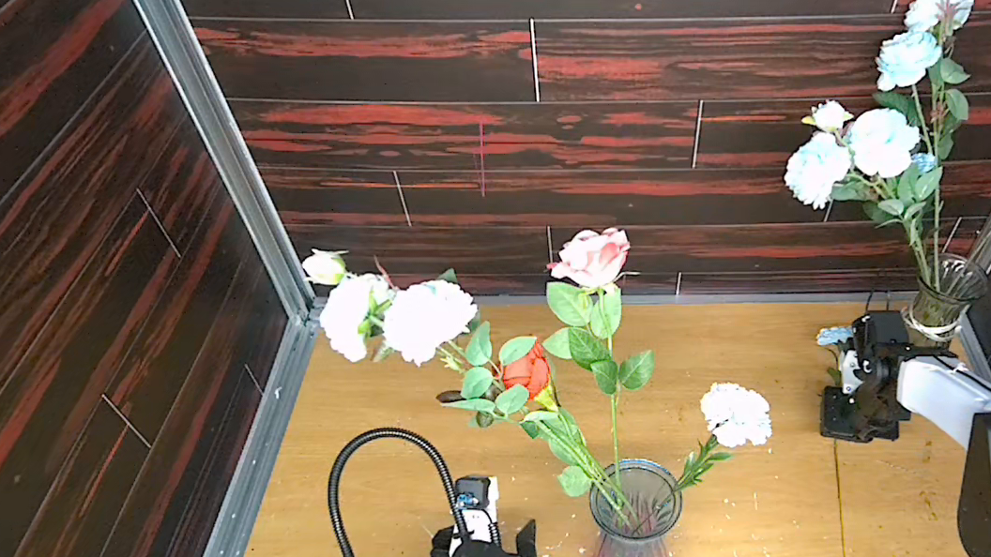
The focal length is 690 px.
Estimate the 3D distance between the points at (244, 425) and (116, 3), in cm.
59.5
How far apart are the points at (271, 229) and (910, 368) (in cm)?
96.5
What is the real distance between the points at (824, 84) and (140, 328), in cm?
92.4
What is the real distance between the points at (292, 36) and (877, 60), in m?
0.744
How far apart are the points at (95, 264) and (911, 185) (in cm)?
92.9
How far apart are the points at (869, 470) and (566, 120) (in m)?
0.667
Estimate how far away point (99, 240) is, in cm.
76.4
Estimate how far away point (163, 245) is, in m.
0.887
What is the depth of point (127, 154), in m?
0.813
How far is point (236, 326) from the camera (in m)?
1.054
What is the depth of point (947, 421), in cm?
66.6
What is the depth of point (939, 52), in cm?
82.1
